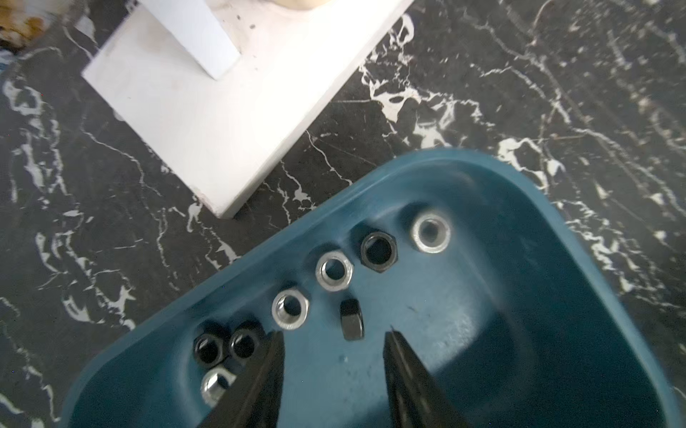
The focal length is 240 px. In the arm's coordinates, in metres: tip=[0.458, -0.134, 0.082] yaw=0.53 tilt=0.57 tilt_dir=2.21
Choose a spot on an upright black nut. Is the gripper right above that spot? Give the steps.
Upright black nut: pixel (351, 320)
Going straight down, the gripper lands at: (342, 303)
Offset right in the picture: about 0.005 m
Offset up in the picture: about -0.007 m
Picture right, in the arm's axes = (cos(yaw), sin(yaw)) = (cos(0.53), sin(0.53)) = (0.863, 0.506)
Picture up, in the arm's axes = (-sin(yaw), cos(yaw)) = (-0.506, 0.863)
Move = offset right * picture right + offset up * picture up = 0.005 * (0.863, 0.506) + (-0.007) * (-0.506, 0.863) = (0.008, -0.004) m
Goal = tip + move = (0.458, -0.134) + (0.008, -0.004) = (0.466, -0.138) m
Distance to move = sqrt(0.008^2 + (-0.004)^2) = 0.009 m
Lined up (within 0.02 m)? 0.009 < 0.02, so yes
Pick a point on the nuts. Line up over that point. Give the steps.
Nuts: pixel (334, 270)
Going straight down, the gripper lands at: (342, 303)
Offset right in the picture: about -0.007 m
Offset up in the picture: about 0.018 m
Picture right, in the arm's axes = (cos(yaw), sin(yaw)) = (cos(0.53), sin(0.53)) = (0.863, 0.506)
Picture up, in the arm's axes = (-sin(yaw), cos(yaw)) = (-0.506, 0.863)
Move = offset right * picture right + offset up * picture up = -0.007 * (0.863, 0.506) + 0.018 * (-0.506, 0.863) = (-0.015, 0.012) m
Goal = tip + move = (0.458, -0.134) + (-0.015, 0.012) = (0.443, -0.122) m
Distance to move = sqrt((-0.015)^2 + 0.012^2) = 0.019 m
Lined up to begin with (within 0.02 m)? 0.019 < 0.02, so yes
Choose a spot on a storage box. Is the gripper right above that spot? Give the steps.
Storage box: pixel (536, 195)
Going straight down, the gripper lands at: (342, 303)
Offset right in the picture: about 0.081 m
Offset up in the picture: about 0.055 m
Picture right, in the arm's axes = (cos(yaw), sin(yaw)) = (cos(0.53), sin(0.53)) = (0.863, 0.506)
Picture up, in the arm's axes = (-sin(yaw), cos(yaw)) = (-0.506, 0.863)
Move = offset right * picture right + offset up * picture up = 0.081 * (0.863, 0.506) + 0.055 * (-0.506, 0.863) = (0.042, 0.088) m
Goal = tip + move = (0.458, -0.134) + (0.042, 0.088) = (0.500, -0.046) m
Distance to move = sqrt(0.042^2 + 0.088^2) = 0.098 m
Lined up (within 0.02 m)? 0.098 >= 0.02, so no
